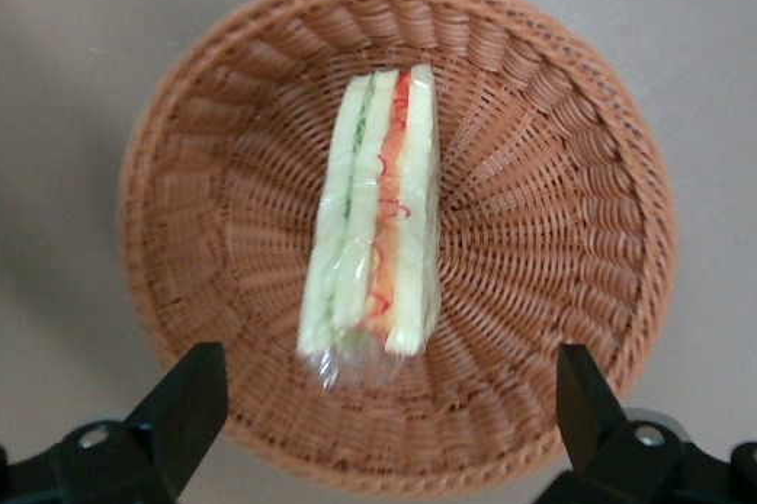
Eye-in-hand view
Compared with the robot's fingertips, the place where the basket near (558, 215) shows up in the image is higher.
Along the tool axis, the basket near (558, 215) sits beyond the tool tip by 6.5 inches.
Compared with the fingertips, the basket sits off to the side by 3.2 inches to the right.
